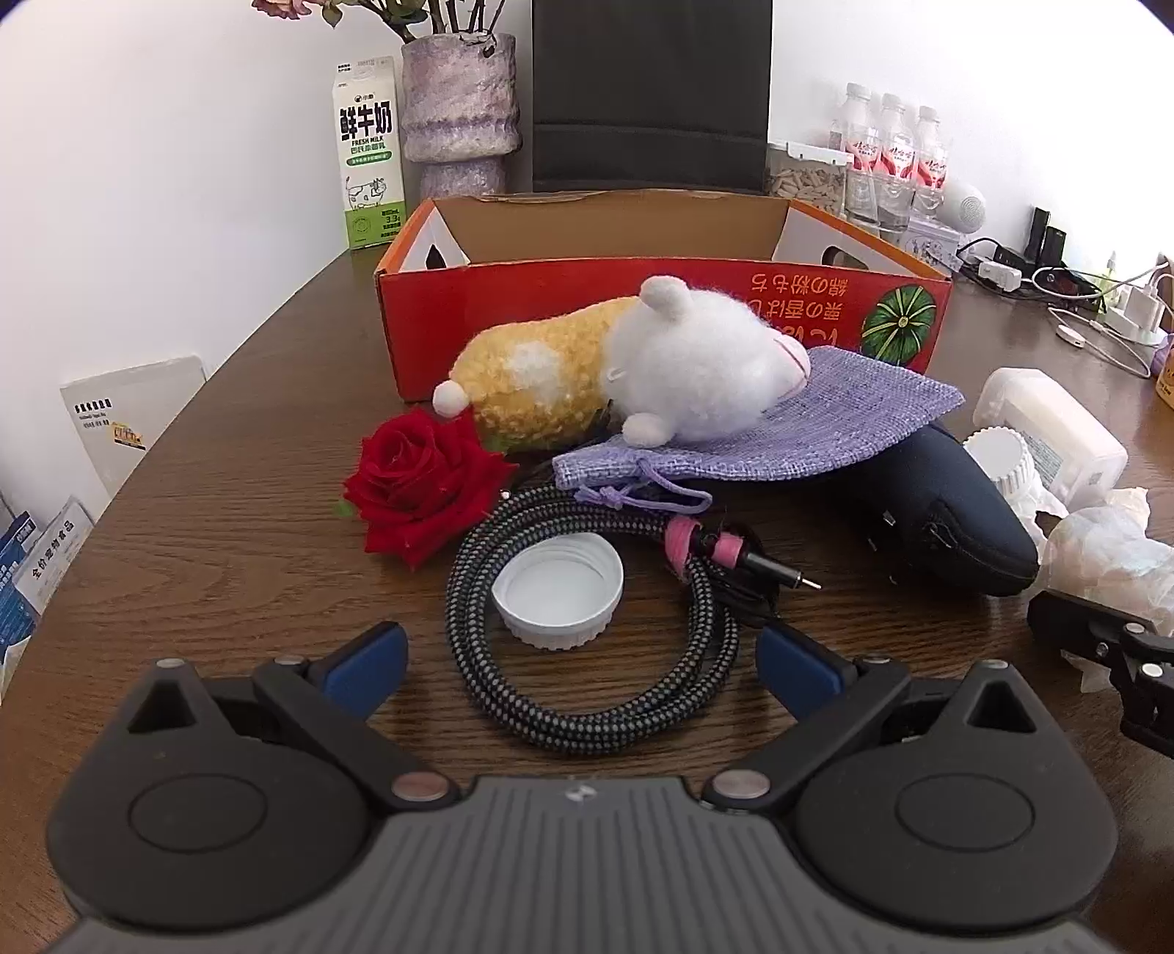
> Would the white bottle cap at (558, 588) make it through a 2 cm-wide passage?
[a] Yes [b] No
b
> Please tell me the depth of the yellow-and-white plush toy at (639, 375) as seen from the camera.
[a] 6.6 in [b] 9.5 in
a
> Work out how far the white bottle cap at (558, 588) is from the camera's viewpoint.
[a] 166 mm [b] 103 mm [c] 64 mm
a
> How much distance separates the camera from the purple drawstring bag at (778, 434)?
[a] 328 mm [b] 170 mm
b
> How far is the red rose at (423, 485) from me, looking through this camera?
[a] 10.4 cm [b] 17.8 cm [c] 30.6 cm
b
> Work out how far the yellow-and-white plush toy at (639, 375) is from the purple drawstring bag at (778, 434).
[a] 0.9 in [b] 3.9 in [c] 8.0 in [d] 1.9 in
d
